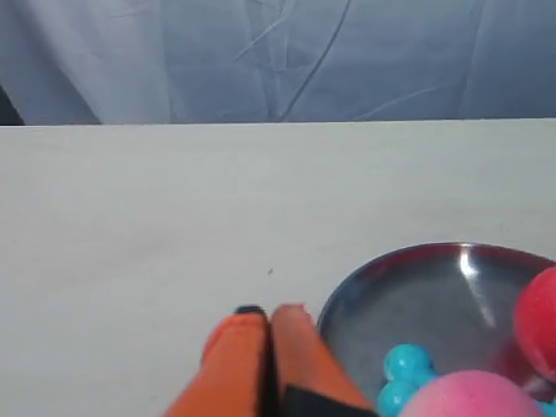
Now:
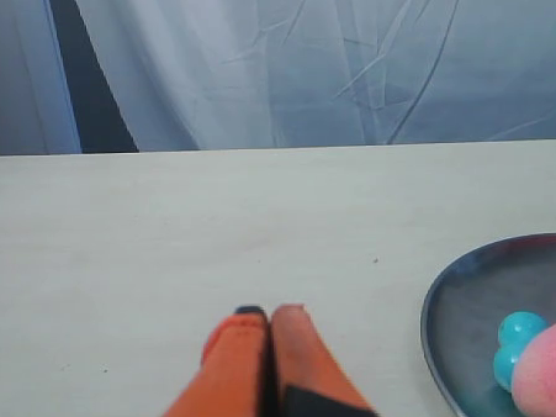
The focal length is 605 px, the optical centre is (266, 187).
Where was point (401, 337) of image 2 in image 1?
hidden
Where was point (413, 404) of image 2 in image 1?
out of view
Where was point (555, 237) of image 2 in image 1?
[441, 247]
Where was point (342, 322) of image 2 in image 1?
hidden
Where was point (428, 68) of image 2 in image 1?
[331, 32]
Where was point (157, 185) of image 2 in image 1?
[37, 172]
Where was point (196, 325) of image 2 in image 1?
[80, 359]
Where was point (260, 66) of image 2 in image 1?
[154, 23]
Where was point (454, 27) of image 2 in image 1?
out of view
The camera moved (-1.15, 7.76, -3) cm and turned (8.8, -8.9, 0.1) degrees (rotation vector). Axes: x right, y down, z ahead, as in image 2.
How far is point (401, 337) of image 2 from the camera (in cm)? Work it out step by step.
Match in image 1: hidden, so can't triangulate
Estimated depth ≈ 39.7 cm
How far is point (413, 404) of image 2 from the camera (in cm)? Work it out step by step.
Match in image 1: out of view, so can't triangulate
Estimated depth ≈ 34.7 cm
